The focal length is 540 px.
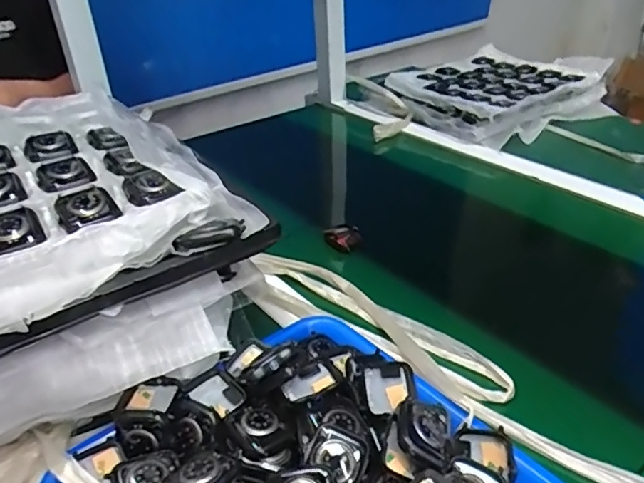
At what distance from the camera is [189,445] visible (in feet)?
1.19

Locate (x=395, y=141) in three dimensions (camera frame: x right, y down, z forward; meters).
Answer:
(0.122, -0.165, 0.893)

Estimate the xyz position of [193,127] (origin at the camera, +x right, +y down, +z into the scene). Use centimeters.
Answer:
(-36.0, -31.8, 151.7)

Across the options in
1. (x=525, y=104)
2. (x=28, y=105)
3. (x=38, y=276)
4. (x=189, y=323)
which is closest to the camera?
(x=38, y=276)

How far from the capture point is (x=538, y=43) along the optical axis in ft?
7.05

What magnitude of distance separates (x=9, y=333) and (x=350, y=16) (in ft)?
4.54

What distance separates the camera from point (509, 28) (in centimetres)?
204.5

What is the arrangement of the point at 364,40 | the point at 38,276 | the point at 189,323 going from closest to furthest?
the point at 38,276
the point at 189,323
the point at 364,40

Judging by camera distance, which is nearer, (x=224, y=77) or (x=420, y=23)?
(x=224, y=77)

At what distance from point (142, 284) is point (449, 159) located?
61.8cm

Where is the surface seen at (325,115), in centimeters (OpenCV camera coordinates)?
(0.6, -23.9, 102.5)

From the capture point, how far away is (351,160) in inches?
42.39

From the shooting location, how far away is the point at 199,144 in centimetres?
95.0

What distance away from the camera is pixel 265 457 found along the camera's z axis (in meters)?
0.36

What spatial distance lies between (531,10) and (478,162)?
1541 millimetres

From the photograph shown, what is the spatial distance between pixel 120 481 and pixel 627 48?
2.84 meters

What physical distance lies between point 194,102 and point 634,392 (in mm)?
1185

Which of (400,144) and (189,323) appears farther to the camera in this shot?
(400,144)

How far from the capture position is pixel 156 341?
382 millimetres

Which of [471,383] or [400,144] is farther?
[400,144]

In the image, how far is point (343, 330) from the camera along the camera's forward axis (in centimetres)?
46.6

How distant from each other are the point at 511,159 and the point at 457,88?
0.19 meters

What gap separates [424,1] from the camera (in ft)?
5.73
